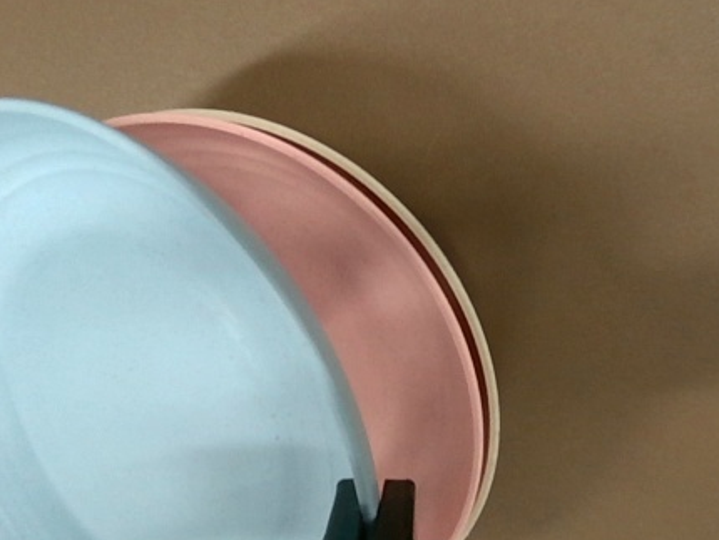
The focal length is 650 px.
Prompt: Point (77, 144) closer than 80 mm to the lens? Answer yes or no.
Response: No.

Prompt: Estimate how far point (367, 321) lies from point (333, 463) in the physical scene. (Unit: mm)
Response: 50

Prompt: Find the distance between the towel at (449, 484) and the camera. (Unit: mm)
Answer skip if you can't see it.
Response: skip

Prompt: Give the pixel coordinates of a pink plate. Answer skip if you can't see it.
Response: (382, 328)

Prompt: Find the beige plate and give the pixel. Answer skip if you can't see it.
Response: (479, 387)

